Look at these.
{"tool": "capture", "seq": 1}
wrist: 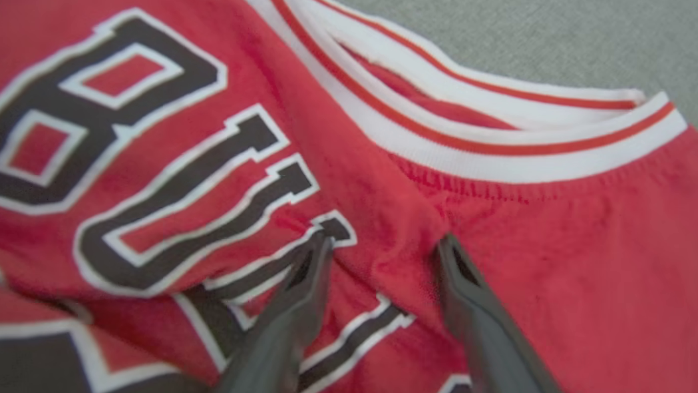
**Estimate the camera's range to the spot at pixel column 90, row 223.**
7.9 cm

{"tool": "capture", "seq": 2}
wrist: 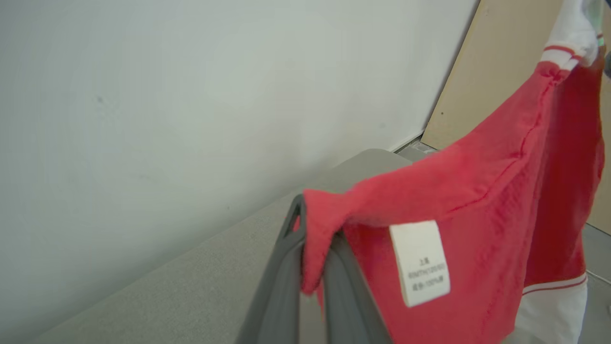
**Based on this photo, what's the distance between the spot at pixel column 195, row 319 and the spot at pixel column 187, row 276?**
7.3 cm

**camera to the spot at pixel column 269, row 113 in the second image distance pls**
52.9 cm

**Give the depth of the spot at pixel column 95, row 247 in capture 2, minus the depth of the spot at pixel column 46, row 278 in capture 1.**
35.0 cm

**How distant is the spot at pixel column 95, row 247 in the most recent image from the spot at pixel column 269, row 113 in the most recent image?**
42.3 cm

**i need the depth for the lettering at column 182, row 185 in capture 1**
8.3 cm

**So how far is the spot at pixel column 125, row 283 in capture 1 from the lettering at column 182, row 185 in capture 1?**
2.5 cm

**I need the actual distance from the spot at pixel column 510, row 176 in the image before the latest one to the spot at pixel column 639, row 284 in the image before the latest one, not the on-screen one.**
5.2 cm

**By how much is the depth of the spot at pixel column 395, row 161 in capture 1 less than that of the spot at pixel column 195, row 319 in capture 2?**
22.6 cm

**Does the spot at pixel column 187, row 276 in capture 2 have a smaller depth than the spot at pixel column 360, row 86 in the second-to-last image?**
no

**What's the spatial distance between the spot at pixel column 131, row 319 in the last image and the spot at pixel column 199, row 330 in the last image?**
9.9 cm

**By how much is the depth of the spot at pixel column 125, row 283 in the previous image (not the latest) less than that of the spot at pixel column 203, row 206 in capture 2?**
46.8 cm

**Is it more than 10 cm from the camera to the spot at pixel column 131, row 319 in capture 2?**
yes

